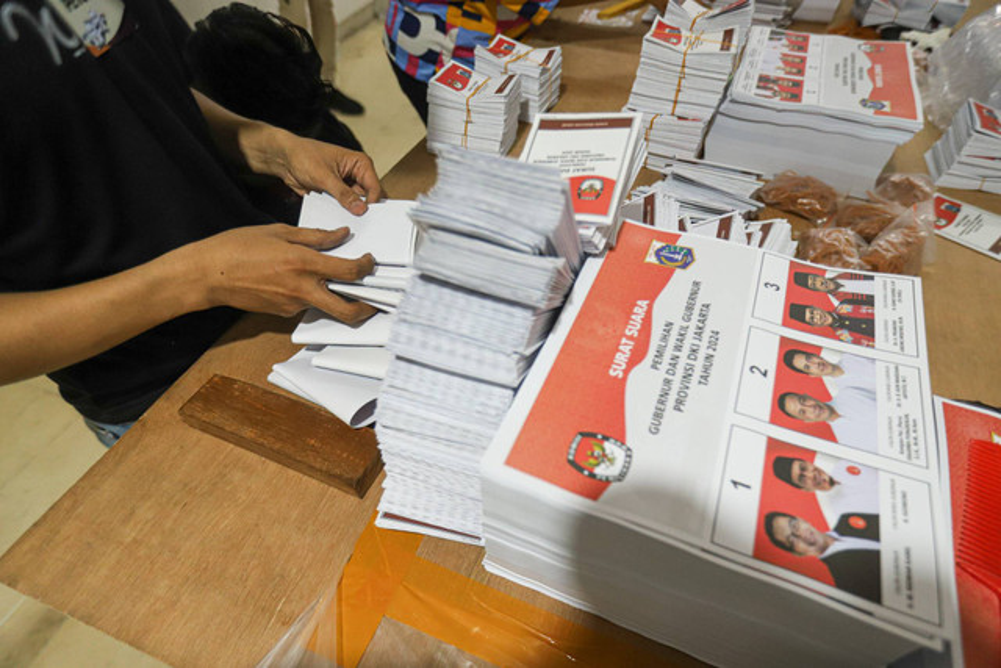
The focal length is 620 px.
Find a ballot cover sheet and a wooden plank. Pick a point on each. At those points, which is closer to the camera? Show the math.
Ballot cover sheet: at (745, 418), depth ≈ 43.7 cm
Wooden plank: at (285, 432), depth ≈ 58.7 cm
Comparison: 43.7 < 58.7
Closer: ballot cover sheet
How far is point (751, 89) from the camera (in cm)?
85.8
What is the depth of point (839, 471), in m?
0.417
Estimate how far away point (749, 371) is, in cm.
46.0
